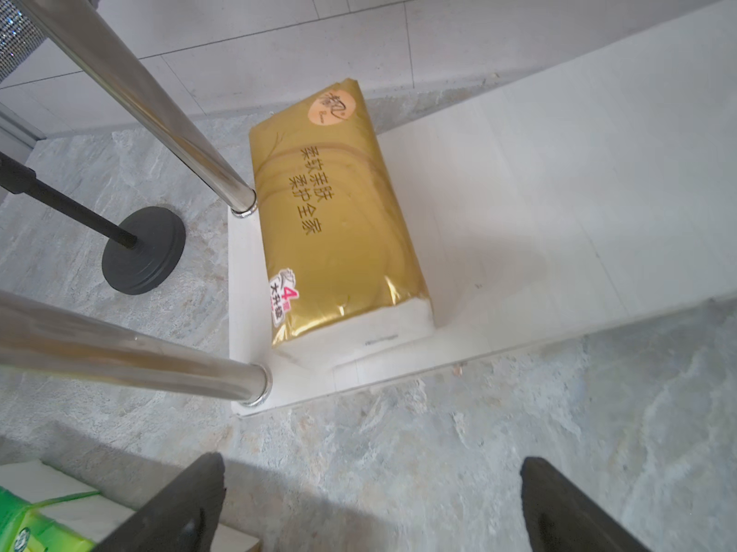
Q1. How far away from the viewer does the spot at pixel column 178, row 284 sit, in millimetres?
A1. approximately 382 mm

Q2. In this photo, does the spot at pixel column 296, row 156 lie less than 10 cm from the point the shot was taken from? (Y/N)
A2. N

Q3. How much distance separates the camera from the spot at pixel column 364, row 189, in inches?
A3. approximately 6.8 in

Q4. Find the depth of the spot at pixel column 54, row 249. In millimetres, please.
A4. approximately 484 mm

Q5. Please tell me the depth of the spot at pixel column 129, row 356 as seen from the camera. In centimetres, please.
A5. approximately 13.3 cm

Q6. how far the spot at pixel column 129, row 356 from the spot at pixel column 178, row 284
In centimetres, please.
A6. approximately 28.2 cm

